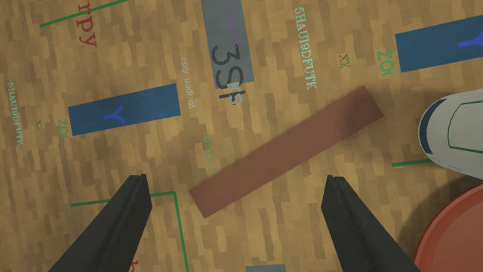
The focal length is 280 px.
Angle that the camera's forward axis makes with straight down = 13°
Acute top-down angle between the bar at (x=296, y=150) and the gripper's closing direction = 32°
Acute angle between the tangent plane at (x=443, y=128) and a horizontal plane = 90°
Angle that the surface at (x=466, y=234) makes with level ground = 0°
